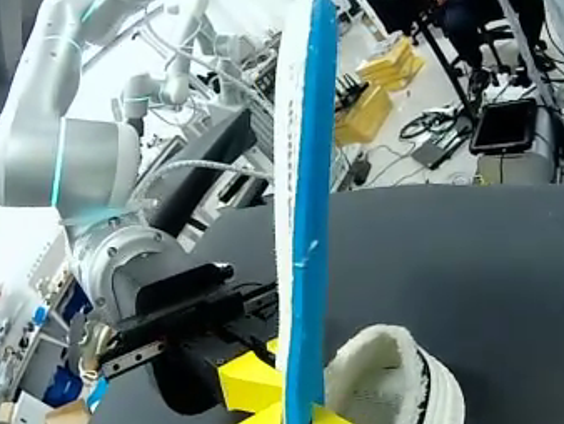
1. From this vantage point, how far off is the spot at (316,401)? (Unit: millimeters) Just the number.
93
2. Find the depth of the insole located at (307,187). (Unit: millimeters) Just the number.
84
3. Need the farther of the spot at (372,201) and the spot at (14,394) from the camera.
spot at (14,394)
4. Which is further into the scene, the spot at (9,321) or the spot at (224,144)?
spot at (9,321)
5. Please compute the straight-line distance between the spot at (9,321) and the spot at (135,414). (Unit: millimeters) Just the number.
4666
6. How far away does the spot at (135,414) sit from the point where this was shot? (Unit: millimeters) Just the number.
382
